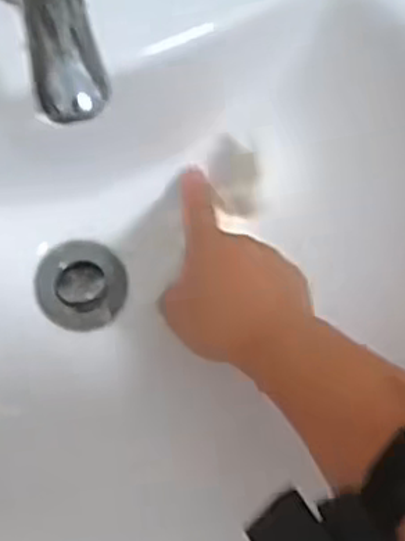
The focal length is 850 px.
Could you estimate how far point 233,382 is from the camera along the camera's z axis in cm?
44.5

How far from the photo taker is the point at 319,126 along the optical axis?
0.512 m

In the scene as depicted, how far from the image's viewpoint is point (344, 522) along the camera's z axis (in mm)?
352

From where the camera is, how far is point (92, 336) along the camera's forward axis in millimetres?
548

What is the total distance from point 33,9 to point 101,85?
3.8 centimetres

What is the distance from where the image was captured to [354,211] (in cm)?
51.1

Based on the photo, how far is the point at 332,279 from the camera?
1.723 feet

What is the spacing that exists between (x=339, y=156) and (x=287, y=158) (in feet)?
0.109

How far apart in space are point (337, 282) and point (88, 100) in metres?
0.246

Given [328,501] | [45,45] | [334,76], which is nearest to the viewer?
[45,45]

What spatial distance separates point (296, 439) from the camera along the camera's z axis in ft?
1.345

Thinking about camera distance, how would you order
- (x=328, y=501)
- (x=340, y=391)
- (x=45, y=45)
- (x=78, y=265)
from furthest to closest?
(x=78, y=265) > (x=340, y=391) > (x=328, y=501) > (x=45, y=45)

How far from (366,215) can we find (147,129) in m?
0.145

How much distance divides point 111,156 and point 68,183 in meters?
0.032

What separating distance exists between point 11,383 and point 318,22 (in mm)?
281

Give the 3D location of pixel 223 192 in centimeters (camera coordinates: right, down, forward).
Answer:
(1.3, -5.0, 55.7)

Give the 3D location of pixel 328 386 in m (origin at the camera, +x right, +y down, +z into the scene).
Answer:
(0.060, 0.056, 0.411)

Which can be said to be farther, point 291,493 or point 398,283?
point 398,283

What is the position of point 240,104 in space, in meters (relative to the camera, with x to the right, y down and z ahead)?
(0.022, -0.100, 0.534)

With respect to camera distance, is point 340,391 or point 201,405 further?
point 201,405

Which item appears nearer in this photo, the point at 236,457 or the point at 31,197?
the point at 236,457

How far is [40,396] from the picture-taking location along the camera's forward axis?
532 mm

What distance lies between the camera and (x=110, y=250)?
0.562 metres
